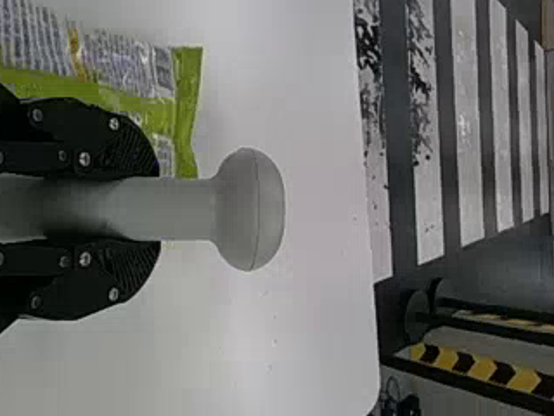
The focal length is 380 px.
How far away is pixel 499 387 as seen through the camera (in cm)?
125.0

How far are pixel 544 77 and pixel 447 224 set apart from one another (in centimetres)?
391.6

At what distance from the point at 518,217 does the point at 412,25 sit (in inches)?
108.57

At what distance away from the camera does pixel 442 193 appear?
2.629m

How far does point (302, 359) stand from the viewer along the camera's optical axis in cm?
46.8

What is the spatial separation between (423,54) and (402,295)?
1554mm

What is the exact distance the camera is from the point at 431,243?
2.497 meters

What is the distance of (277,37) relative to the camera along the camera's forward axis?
44.8 centimetres

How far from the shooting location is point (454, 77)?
110.54 inches

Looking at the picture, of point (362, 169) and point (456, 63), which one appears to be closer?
point (362, 169)

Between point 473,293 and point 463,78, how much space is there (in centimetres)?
172.8

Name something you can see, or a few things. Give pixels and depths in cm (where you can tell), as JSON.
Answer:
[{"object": "scanner", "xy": [251, 208]}, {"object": "green bag", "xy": [187, 104], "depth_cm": 31.2}]

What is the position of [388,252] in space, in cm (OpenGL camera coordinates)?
(62.1, -24.6, -209.4)

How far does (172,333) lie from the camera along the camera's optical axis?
0.344 meters

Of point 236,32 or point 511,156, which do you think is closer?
point 236,32

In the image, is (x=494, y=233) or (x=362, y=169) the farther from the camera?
(x=494, y=233)

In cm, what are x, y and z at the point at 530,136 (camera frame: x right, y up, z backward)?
(304.1, 86.3, -446.6)

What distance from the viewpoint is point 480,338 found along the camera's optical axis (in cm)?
226.6
